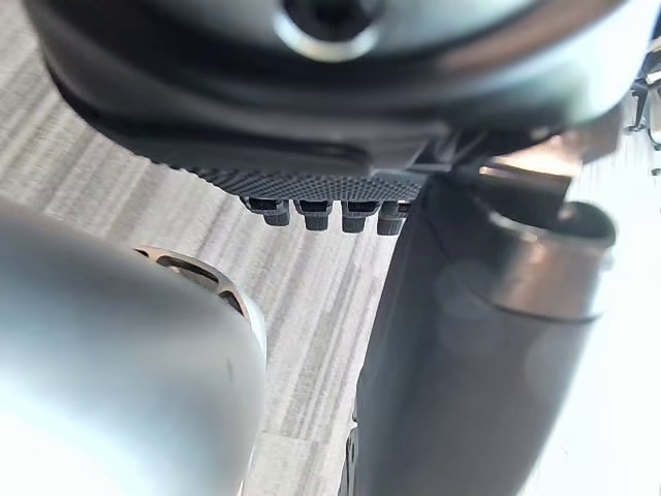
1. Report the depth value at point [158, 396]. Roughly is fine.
about 10 cm
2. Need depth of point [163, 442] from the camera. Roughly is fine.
about 9 cm
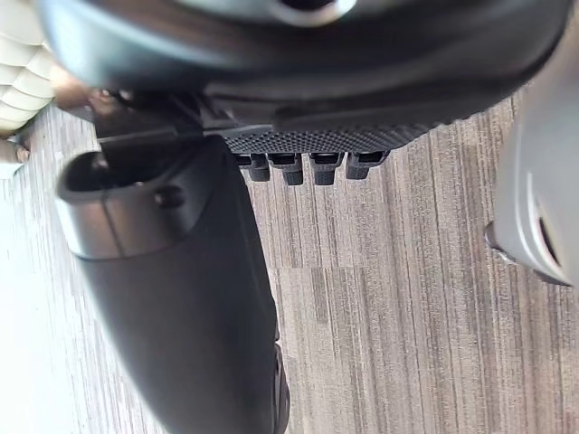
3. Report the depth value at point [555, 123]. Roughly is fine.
about 12 cm
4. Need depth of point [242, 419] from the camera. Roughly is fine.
about 7 cm
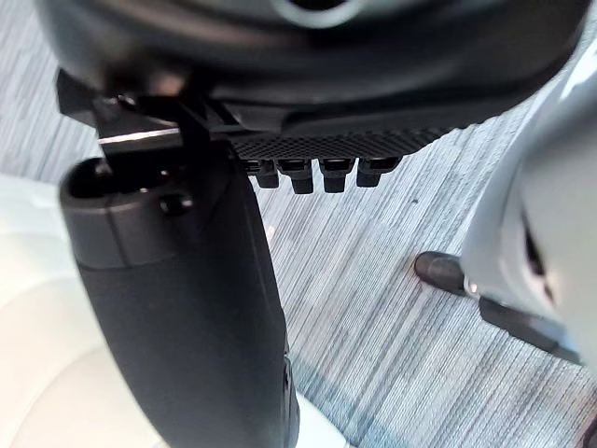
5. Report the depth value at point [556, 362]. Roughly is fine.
about 47 cm
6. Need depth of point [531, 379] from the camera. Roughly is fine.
about 48 cm
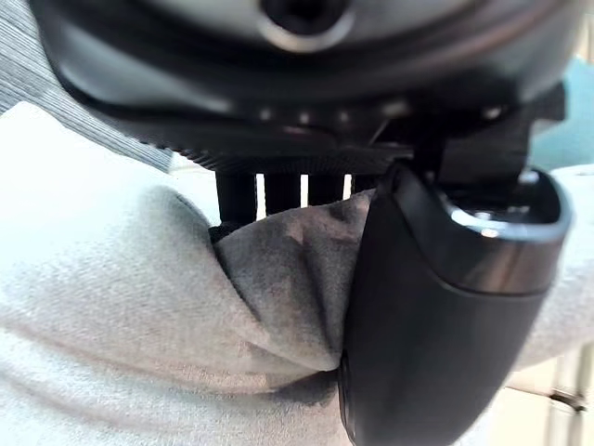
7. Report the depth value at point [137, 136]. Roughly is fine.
about 6 cm
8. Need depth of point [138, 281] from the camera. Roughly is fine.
about 7 cm
